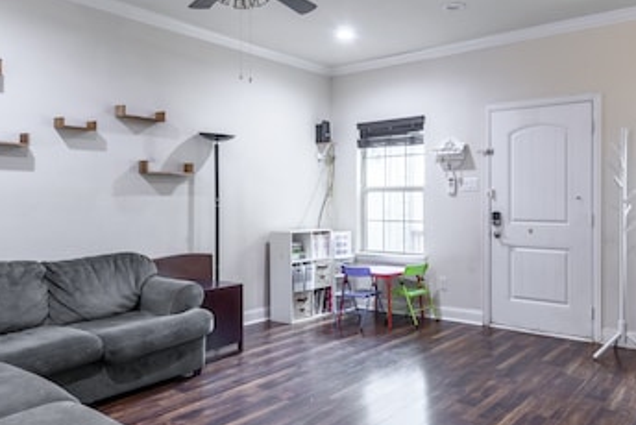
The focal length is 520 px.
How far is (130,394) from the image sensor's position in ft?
11.3

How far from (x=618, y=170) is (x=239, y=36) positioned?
141 inches

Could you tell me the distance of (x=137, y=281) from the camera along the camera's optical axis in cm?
405

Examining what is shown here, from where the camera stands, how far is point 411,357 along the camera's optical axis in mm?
3977

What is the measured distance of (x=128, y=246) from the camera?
4335 millimetres

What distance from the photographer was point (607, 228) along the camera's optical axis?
405cm

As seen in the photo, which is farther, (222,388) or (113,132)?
(113,132)

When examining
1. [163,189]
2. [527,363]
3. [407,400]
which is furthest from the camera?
[163,189]

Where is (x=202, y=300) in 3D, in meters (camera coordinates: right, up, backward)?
(-0.80, -0.62, -3.82)

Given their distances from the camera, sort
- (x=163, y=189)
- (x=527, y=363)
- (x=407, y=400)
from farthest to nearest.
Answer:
(x=163, y=189) > (x=527, y=363) > (x=407, y=400)

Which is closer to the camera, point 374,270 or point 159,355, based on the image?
point 159,355

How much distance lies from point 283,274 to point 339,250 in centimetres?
76

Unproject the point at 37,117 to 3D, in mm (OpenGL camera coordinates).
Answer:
(-1937, 675, -3862)

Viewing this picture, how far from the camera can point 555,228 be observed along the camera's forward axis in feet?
14.2

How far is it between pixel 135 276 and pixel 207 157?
4.29 feet

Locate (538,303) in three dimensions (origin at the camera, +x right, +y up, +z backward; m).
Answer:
(2.00, -0.82, -4.46)

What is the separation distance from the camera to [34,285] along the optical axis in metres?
3.58

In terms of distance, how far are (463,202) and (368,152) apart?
1342 millimetres

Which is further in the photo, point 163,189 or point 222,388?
point 163,189

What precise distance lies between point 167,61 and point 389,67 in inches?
90.0

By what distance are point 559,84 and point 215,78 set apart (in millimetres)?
3124

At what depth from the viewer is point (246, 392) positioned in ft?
11.1

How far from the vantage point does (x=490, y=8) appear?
3.98 m
